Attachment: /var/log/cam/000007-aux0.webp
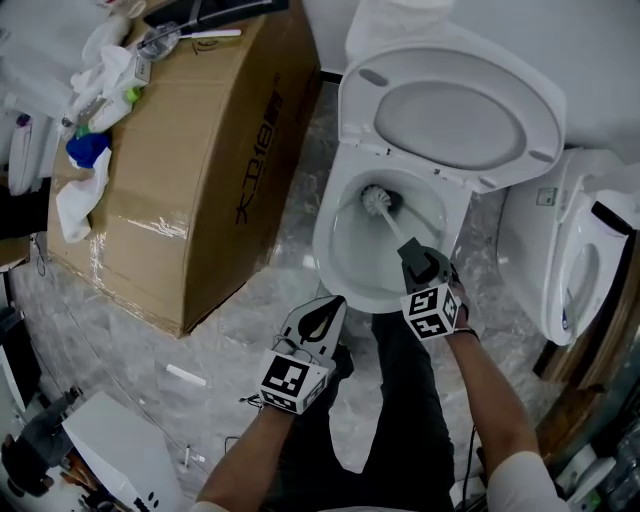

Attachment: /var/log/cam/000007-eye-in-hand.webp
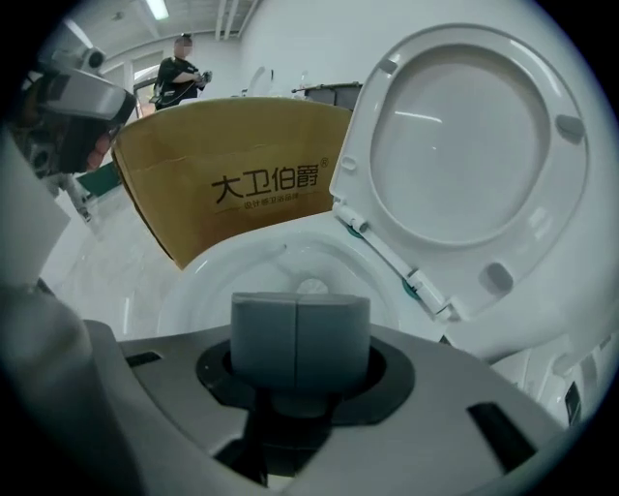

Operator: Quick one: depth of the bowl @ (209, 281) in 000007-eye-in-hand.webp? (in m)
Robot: roughly 0.227 m
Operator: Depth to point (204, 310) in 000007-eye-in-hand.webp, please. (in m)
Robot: roughly 0.207 m
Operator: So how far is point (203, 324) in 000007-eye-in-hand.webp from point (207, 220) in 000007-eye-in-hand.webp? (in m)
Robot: roughly 0.314 m
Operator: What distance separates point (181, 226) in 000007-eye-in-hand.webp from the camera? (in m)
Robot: roughly 0.351 m
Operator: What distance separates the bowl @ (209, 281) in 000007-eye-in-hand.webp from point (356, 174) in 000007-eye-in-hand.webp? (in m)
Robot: roughly 0.336 m
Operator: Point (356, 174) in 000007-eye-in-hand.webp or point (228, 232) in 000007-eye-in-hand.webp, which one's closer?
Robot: point (356, 174) in 000007-eye-in-hand.webp
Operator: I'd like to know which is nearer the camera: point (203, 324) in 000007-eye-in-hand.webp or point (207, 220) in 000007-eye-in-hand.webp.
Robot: point (203, 324) in 000007-eye-in-hand.webp
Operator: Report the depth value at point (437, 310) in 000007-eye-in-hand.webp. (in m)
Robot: roughly 0.168 m
